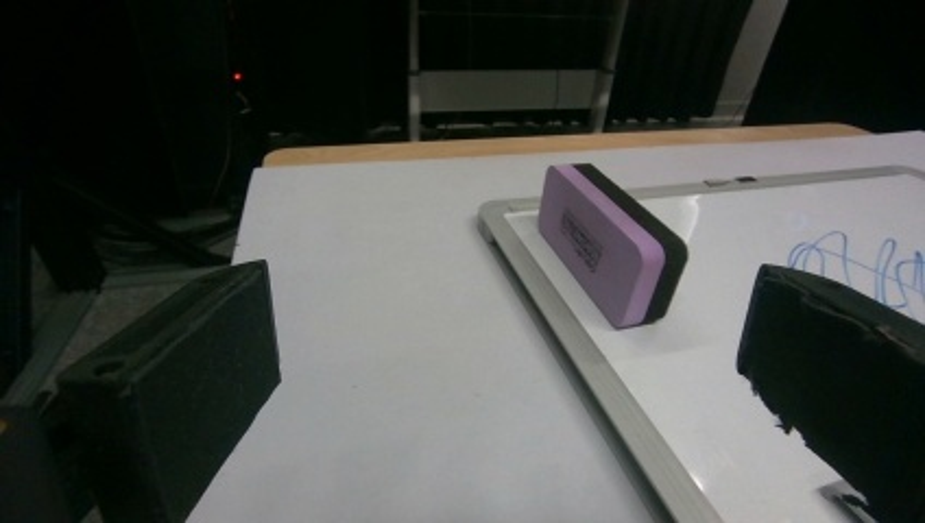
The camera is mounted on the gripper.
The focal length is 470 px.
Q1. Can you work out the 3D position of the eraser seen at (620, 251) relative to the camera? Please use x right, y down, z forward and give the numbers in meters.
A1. 0.081, -0.005, 0.238

